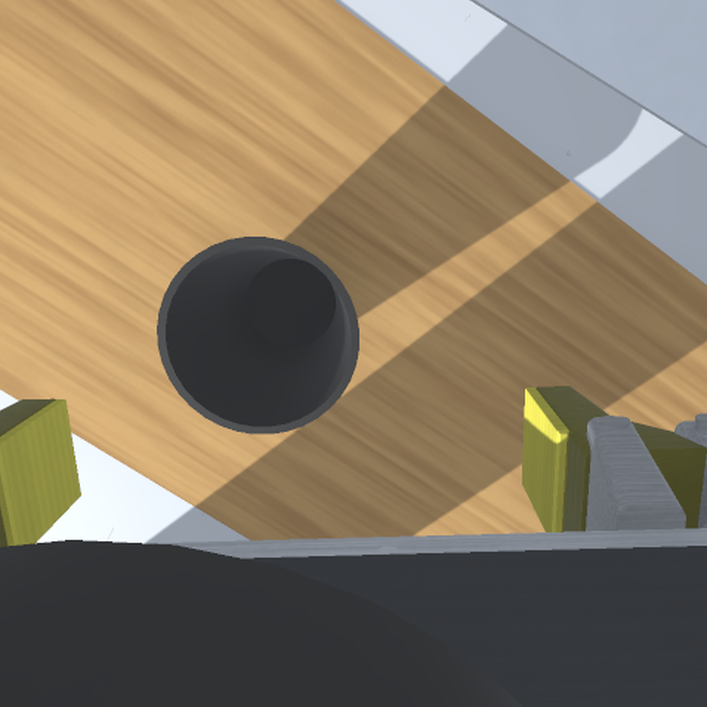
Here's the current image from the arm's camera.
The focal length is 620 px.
To point the jaws dead-on at pixel x=130, y=198, how much should they move horizontally and vertically in the end effector's frame, in mm?
Answer: 104mm left, then 44mm up.
how much further does the gripper need to advance to be level with the cup
In mm, please.
Answer: 186mm.
Pixel x=52, y=167 — depth, in mm?
Answer: 298mm.
Give me the side offset to the cup, measured from the fingertips. In mm, please.
Answer: 44mm left.
